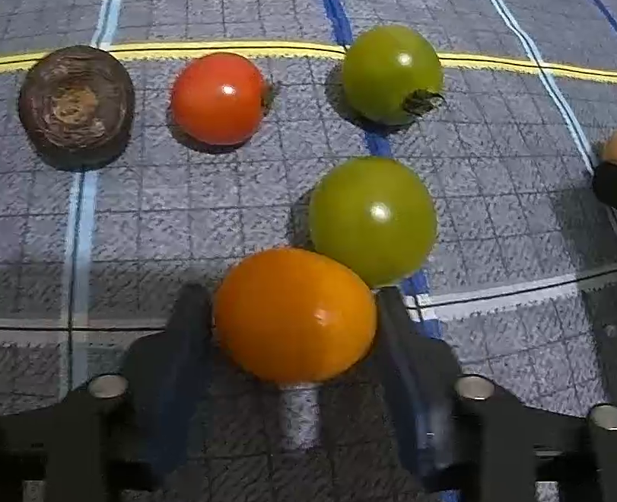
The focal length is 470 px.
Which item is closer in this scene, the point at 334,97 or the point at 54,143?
the point at 54,143

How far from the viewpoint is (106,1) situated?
17.7cm

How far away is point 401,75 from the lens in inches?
5.62

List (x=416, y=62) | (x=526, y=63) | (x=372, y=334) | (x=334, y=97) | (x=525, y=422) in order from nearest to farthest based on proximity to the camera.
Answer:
(x=525, y=422)
(x=372, y=334)
(x=416, y=62)
(x=334, y=97)
(x=526, y=63)

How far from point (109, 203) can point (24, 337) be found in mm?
51

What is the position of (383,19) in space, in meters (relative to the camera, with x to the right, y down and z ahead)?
(0.036, -0.106, 0.196)

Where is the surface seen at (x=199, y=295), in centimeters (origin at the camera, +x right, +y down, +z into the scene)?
(-2.6, 1.1, 11.1)

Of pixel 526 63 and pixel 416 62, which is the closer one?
pixel 416 62

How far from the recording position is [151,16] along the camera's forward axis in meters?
0.176

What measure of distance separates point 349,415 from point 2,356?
102 millimetres

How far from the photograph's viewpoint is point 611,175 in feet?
0.527

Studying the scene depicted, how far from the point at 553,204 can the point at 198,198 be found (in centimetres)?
13.4

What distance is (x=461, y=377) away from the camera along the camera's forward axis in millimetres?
85

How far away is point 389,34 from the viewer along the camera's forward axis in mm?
143

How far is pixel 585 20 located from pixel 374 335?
26.3 cm

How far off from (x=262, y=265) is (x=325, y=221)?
22mm

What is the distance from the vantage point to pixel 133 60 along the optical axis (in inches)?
6.45

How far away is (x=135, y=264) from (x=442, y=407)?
0.096 metres

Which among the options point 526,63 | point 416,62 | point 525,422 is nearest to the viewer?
point 525,422

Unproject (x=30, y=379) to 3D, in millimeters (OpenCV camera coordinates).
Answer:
(-78, 40, 114)

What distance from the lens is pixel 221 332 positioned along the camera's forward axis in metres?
0.109

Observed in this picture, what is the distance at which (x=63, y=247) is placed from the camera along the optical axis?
13.1cm

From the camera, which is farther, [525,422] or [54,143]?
[54,143]
